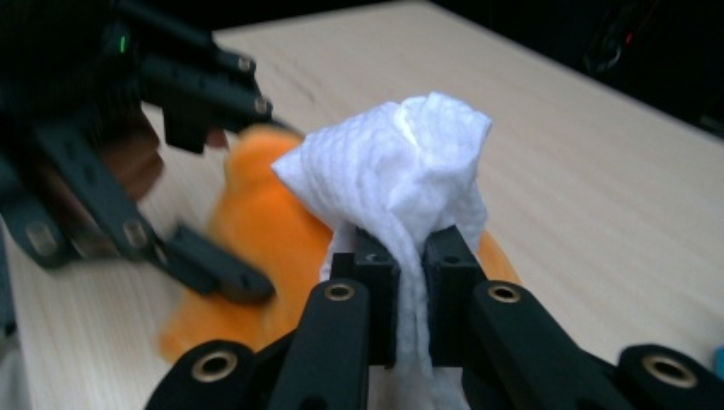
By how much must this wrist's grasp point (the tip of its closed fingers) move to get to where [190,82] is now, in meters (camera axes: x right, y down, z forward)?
(-0.078, -0.056, 0.038)

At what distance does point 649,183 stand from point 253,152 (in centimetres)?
36.7

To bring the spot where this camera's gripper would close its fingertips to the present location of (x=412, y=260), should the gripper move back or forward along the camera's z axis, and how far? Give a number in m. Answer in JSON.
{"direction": "back", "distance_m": 0.029}

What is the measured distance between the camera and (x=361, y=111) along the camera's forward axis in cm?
38.4

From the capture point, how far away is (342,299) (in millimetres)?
67

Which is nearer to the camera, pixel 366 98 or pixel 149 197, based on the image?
pixel 149 197

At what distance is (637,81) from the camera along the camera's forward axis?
62.99 inches

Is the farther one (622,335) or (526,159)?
(526,159)

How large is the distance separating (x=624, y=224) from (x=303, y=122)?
0.958 feet

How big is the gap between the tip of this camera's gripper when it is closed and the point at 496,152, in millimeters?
273

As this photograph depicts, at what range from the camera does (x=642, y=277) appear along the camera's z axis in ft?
0.849

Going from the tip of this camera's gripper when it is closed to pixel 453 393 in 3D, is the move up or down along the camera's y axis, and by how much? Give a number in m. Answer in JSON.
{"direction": "down", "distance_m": 0.035}

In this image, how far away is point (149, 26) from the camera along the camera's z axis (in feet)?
0.494

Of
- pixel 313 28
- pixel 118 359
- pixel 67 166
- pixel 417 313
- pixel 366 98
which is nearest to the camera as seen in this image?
pixel 417 313

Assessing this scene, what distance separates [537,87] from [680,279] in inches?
10.94

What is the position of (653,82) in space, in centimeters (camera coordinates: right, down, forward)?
(121.4, -50.8, 153.4)

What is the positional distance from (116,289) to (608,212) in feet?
1.190

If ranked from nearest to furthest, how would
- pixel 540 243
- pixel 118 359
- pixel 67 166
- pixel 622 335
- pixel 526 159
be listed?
1. pixel 67 166
2. pixel 118 359
3. pixel 622 335
4. pixel 540 243
5. pixel 526 159

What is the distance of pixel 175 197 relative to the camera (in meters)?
0.279

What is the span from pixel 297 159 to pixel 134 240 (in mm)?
60

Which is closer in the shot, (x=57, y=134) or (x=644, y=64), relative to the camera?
(x=57, y=134)

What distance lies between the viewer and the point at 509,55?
522mm

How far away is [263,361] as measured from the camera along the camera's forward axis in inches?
2.37

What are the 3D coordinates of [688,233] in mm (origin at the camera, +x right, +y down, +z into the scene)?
(262, 23, 295)

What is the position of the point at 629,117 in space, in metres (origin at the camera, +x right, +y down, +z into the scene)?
(0.307, -0.101, 0.423)

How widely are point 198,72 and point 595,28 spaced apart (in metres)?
1.762

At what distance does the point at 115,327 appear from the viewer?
20.6 centimetres
